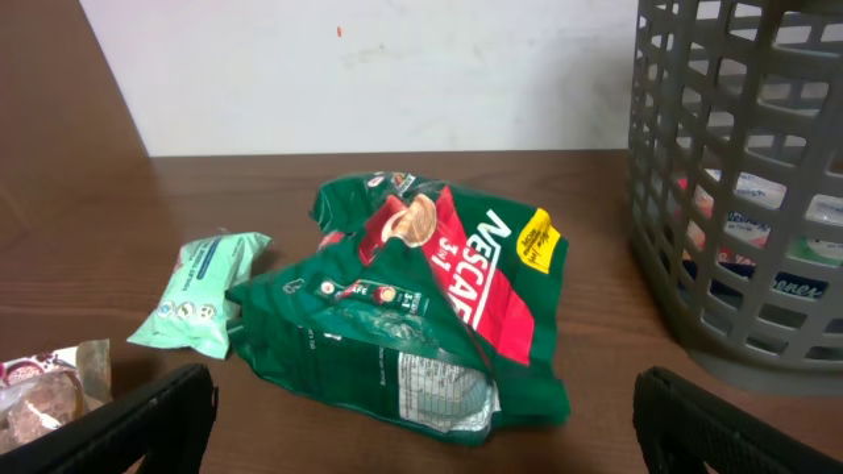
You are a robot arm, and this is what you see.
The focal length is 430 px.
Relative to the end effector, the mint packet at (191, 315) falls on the left.
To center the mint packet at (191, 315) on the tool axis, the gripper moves 17.9cm to the left and 12.5cm down.
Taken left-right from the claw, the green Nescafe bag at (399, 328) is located 1.3cm to the left.
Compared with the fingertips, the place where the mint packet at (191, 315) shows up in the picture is higher.
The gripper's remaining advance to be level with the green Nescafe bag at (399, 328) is 11.7cm.
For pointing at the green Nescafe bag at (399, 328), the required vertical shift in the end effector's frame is down.
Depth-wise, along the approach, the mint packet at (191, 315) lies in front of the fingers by 19.6cm.
